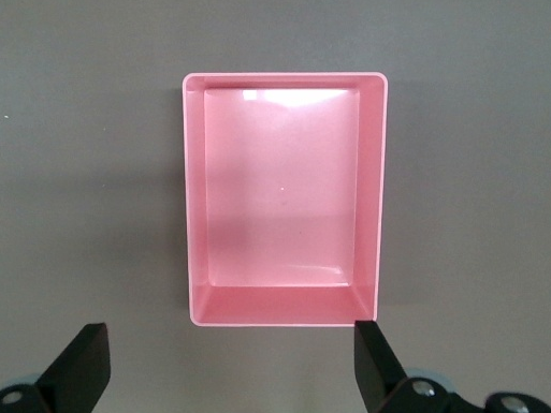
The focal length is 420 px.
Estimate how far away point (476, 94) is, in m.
0.577
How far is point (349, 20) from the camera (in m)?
0.564
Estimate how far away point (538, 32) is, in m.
0.561
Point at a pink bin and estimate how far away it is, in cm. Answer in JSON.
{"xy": [284, 148], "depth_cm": 59.6}
